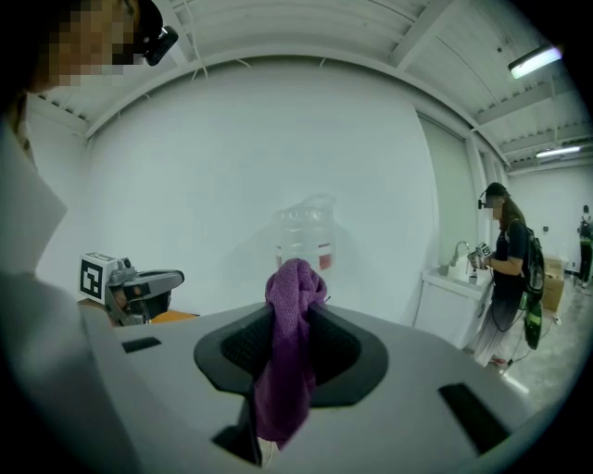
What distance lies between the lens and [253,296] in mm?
838

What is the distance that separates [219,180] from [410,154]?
1.533 m

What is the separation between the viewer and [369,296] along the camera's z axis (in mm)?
914

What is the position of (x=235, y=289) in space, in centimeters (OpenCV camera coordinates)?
(-40.2, 35.3, 83.0)

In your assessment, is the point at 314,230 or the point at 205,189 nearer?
the point at 314,230

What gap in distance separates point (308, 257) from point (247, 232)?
455 millimetres

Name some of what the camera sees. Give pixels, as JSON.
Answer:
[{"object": "purple cloth", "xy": [290, 361]}]

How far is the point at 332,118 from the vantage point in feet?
2.805

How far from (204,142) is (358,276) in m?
1.449

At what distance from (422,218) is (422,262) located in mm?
372

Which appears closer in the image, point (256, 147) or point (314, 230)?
point (314, 230)

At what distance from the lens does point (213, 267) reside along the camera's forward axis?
81.5 centimetres

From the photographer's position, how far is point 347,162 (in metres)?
0.872

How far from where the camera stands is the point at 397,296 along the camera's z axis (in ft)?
3.090

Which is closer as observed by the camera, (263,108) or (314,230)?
(314,230)

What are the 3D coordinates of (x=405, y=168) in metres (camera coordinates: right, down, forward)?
(0.884, -0.551, 0.920)

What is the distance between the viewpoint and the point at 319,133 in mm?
849

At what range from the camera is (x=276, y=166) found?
2.725 feet
